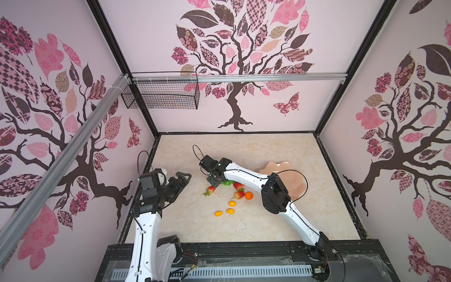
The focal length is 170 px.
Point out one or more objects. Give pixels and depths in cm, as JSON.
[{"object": "black base frame rail", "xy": [355, 258], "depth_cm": 74.5}, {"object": "black wire basket", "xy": [153, 87], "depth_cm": 94.3}]
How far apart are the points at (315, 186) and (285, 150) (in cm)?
28.9
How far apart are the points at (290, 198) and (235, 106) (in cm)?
69.7
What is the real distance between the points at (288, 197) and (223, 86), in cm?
71.5
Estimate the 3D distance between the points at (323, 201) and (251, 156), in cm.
47.4
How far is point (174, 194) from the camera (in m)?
0.684
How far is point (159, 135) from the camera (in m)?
1.241
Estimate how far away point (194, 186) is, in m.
0.970
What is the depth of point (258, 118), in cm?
120.9
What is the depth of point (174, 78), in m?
0.933
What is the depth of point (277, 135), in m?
1.225
